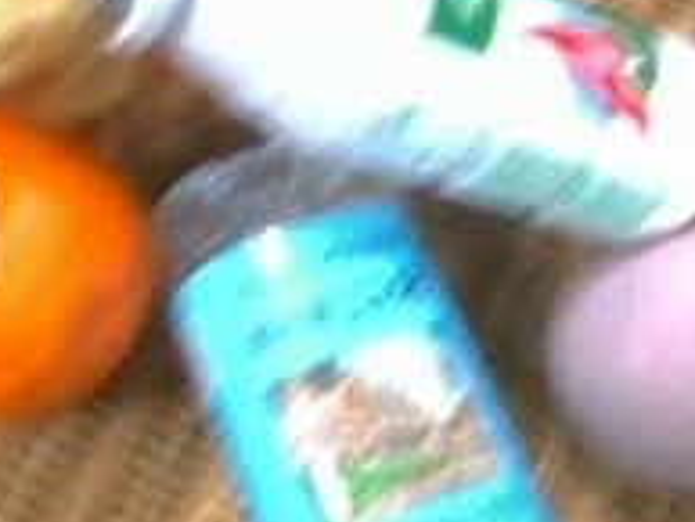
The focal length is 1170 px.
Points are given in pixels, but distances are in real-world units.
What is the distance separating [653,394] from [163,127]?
4.95 inches

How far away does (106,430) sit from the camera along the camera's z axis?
0.964ft

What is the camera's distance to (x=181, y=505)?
11.28 inches

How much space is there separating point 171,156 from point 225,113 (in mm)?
17

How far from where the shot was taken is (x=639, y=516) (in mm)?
293

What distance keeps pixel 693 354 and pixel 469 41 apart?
85 millimetres

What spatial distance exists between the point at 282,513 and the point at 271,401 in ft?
0.07

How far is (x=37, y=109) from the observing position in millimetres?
242

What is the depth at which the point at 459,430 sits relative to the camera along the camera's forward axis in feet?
0.79

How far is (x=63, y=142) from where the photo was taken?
0.810 feet

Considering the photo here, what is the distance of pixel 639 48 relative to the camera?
25.2 cm

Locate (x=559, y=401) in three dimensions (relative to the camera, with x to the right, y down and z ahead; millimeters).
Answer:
(49, 32, 273)

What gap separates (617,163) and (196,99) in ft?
0.31

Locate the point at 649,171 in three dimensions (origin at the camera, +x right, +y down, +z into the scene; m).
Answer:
(0.065, -0.020, 0.254)

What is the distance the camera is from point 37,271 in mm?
237

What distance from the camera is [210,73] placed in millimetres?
228

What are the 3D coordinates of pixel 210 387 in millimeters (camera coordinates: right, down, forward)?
(-30, 28, 257)

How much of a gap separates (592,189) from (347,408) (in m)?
0.07
